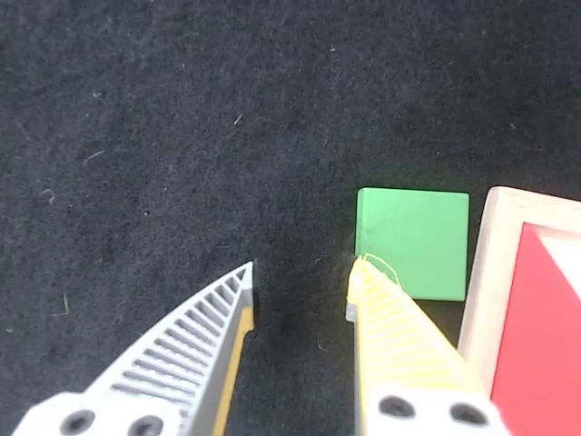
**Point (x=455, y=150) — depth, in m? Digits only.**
0.140

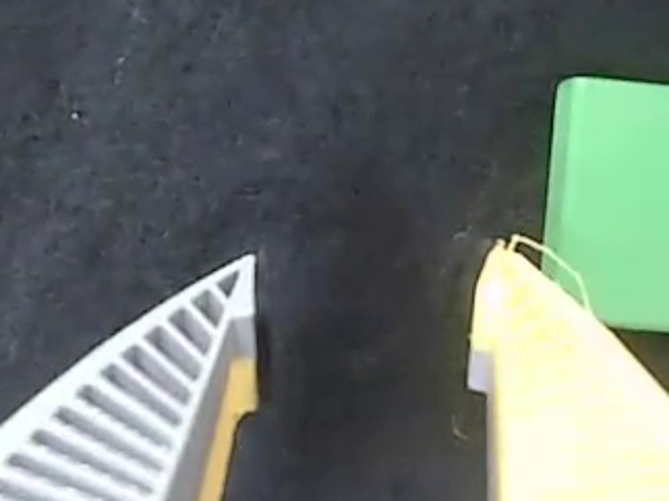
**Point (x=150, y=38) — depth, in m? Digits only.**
0.135

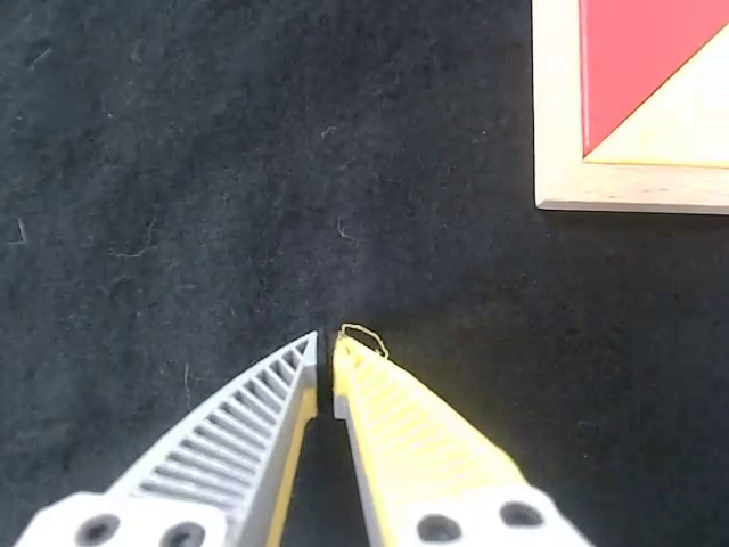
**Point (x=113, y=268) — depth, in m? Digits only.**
0.136

